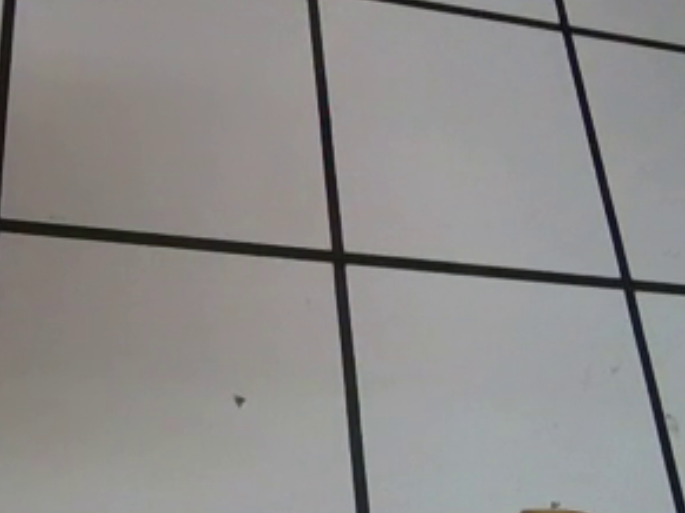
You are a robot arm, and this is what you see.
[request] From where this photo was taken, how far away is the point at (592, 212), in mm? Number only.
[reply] 323
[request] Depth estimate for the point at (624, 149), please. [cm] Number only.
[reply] 34.2
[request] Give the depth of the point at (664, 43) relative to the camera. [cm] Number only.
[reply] 37.4
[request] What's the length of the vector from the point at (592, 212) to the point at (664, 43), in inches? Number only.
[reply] 3.6
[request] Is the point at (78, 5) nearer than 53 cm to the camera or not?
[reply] yes
